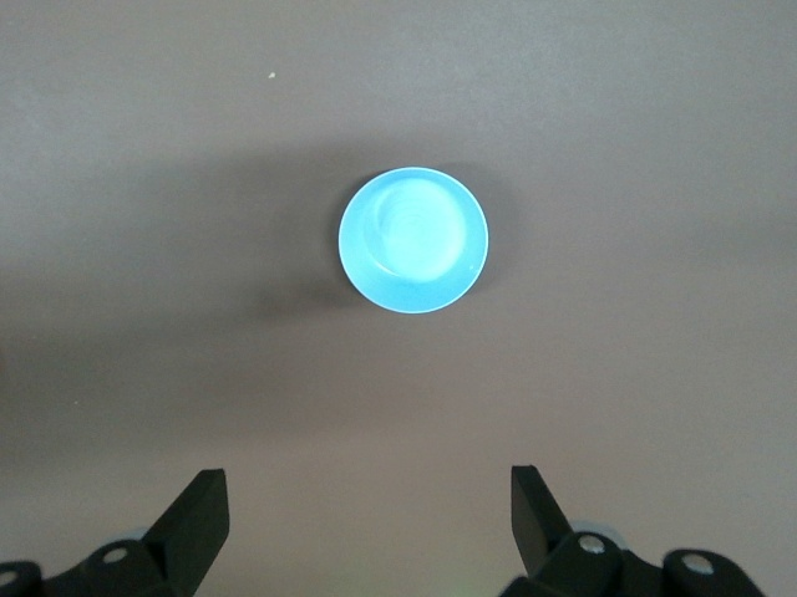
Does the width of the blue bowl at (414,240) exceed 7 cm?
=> yes
